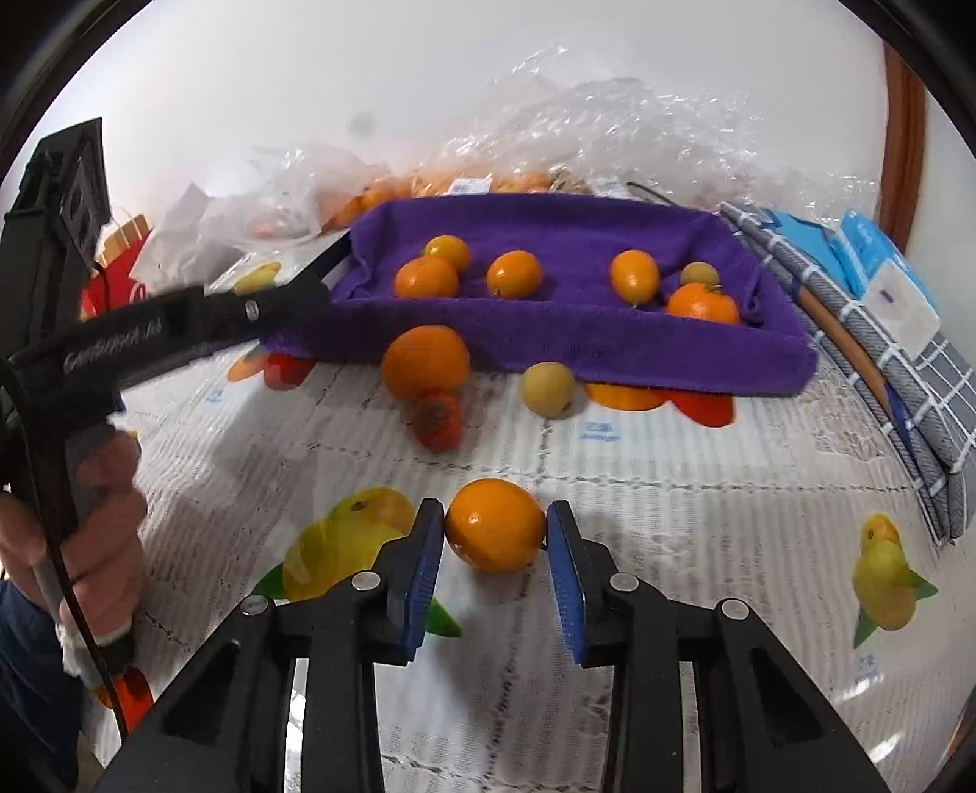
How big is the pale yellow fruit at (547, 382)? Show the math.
Real span ≈ 2.5 cm
Opposite edges: (547, 362), (547, 418)
Span in the image = 418 - 362 = 56 px
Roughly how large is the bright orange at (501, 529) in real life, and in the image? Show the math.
Real span ≈ 3.1 cm
Opposite edges: (450, 503), (539, 548)
Span in the image = sqrt((539 - 450)^2 + (548 - 503)^2) = 100 px
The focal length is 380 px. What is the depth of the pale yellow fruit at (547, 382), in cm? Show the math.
Distance = focal length * real span / span in the image = 380 * 2.5 / 56 = 17.0 cm
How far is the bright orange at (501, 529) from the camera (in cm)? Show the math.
Distance = focal length * real span / span in the image = 380 * 3.1 / 100 = 11.8 cm
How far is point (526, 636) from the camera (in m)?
0.11
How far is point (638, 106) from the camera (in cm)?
31.7
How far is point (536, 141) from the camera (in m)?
0.37
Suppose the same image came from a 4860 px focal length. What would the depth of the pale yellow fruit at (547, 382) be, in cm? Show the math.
Distance = focal length * real span / span in the image = 4860 * 2.5 / 56 = 217.0 cm
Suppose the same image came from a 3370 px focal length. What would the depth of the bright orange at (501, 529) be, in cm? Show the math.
Distance = focal length * real span / span in the image = 3370 * 3.1 / 100 = 104.5 cm
